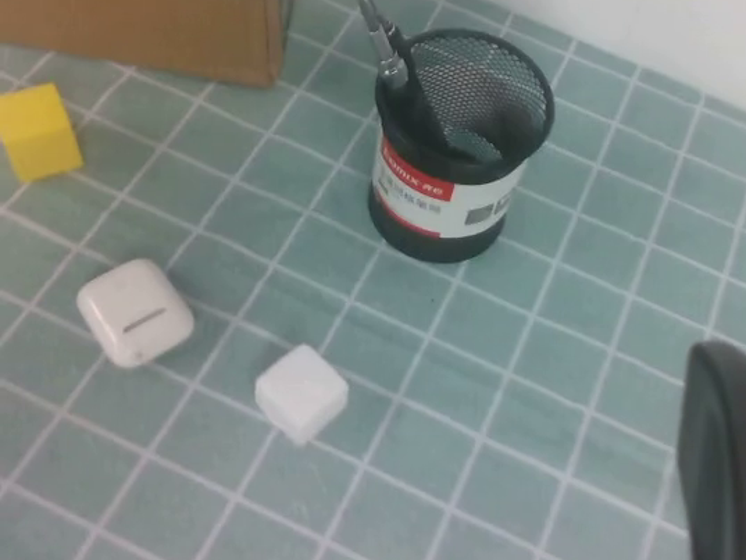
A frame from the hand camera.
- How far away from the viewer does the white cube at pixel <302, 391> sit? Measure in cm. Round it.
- Around 45 centimetres
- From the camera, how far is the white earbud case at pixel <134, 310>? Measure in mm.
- Around 448 millimetres
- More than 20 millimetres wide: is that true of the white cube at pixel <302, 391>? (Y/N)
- Y
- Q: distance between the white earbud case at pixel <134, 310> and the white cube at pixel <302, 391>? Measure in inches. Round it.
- Around 4 inches
